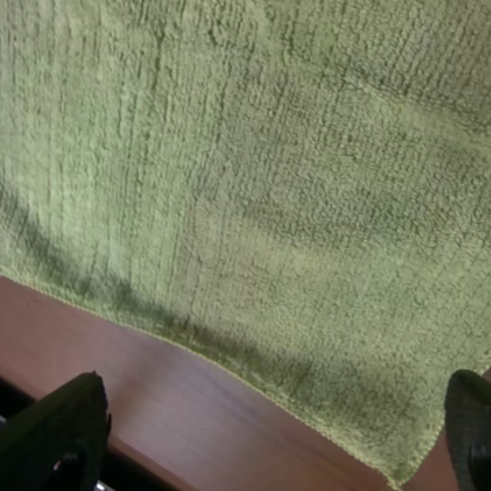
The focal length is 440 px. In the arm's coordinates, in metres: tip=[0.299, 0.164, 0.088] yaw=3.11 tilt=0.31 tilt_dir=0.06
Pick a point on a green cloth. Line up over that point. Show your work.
Green cloth: pixel (311, 183)
Going straight down, the gripper lands at: (346, 225)
Error right in the picture ≈ -0.016 m
Error up in the picture ≈ 0.017 m
Picture right, in the arm's axes = (cos(yaw), sin(yaw)) = (cos(3.11), sin(3.11)) = (-1.000, 0.032)
Picture up, in the arm's axes = (-sin(yaw), cos(yaw)) = (-0.032, -1.000)
Move = error right × picture right + error up × picture up = -0.016 × (-1.000, 0.032) + 0.017 × (-0.032, -1.000) = (0.015, -0.018) m
Target = tip + move = (0.299, 0.164) + (0.015, -0.018) = (0.314, 0.146) m
Distance to move = √(0.015² + (-0.018)²) = 0.023 m
Lined up before the move (within 0.02 m)? 0.023 ≥ 0.02, so no
